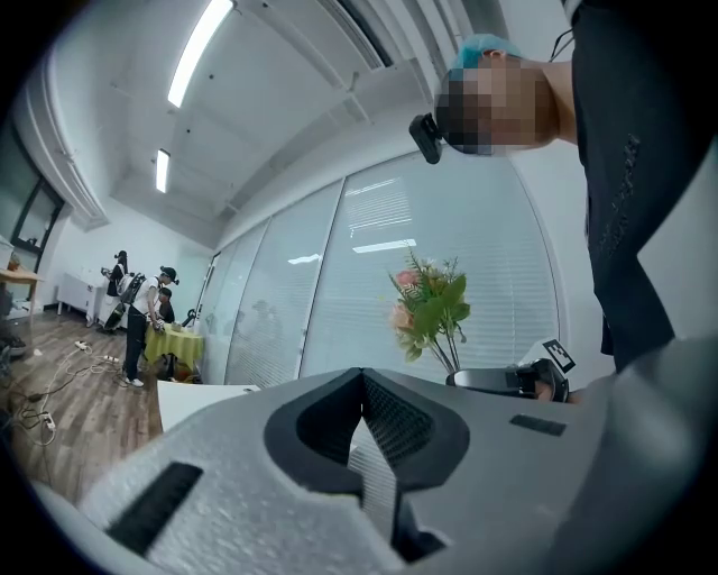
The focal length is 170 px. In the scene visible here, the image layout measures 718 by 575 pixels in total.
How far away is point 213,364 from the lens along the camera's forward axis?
1474mm

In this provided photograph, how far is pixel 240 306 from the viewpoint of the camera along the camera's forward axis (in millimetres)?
1422

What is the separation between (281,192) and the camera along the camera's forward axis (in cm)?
183.1

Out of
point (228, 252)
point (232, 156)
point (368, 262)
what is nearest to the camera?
point (368, 262)

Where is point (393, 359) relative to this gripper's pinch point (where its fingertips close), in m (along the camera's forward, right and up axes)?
(0.483, 0.116, -0.222)

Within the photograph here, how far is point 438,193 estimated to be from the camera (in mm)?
734

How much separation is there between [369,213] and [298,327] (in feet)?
2.462

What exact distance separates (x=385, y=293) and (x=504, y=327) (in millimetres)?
456

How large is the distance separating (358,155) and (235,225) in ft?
9.214

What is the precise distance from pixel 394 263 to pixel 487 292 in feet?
1.269

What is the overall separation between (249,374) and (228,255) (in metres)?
2.173

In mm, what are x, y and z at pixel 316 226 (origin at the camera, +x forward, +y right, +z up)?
(1140, -302, 420)

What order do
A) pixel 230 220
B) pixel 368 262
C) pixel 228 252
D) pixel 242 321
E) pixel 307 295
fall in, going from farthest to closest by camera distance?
pixel 230 220 > pixel 228 252 > pixel 242 321 > pixel 307 295 > pixel 368 262

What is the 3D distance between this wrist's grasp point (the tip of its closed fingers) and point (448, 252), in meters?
0.646

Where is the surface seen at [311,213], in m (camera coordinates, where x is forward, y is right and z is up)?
(1.247, -0.380, 0.566)

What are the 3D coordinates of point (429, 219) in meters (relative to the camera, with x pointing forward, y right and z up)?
(0.713, 0.316, 0.303)

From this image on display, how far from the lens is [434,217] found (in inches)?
27.71

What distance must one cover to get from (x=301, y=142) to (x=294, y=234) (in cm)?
151.2

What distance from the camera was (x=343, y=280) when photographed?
845 mm

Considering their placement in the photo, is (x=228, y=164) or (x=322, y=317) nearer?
(x=322, y=317)

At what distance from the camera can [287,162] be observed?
2.032 metres

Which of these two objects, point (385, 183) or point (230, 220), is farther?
point (230, 220)

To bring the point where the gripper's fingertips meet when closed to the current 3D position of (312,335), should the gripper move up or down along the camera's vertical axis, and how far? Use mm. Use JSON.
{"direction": "down", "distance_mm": 200}

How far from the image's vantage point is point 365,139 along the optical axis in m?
1.275

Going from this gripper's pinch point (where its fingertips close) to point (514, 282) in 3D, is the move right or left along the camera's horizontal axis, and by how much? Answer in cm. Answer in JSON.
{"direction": "right", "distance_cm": 52.0}

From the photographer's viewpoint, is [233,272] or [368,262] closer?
[368,262]

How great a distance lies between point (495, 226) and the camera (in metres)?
0.550
